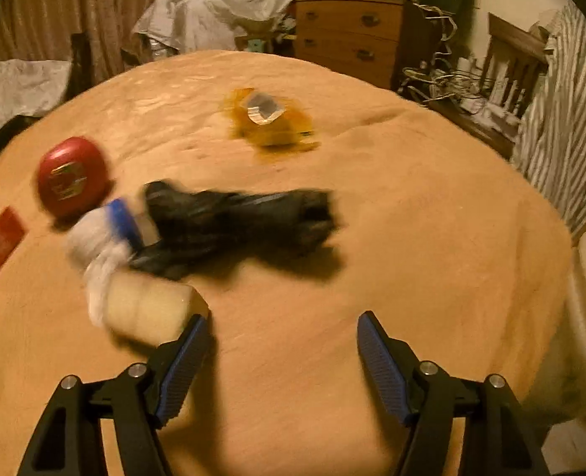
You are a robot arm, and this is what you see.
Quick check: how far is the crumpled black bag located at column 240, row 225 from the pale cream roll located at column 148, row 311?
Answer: 0.061 m
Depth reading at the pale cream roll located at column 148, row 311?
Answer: 0.093 m
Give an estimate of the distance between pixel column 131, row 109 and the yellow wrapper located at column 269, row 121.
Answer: 0.350 m
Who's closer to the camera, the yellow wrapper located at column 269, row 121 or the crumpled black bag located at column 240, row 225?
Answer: the crumpled black bag
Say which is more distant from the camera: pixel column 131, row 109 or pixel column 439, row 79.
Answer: pixel column 439, row 79
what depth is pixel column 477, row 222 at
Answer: 0.162 m
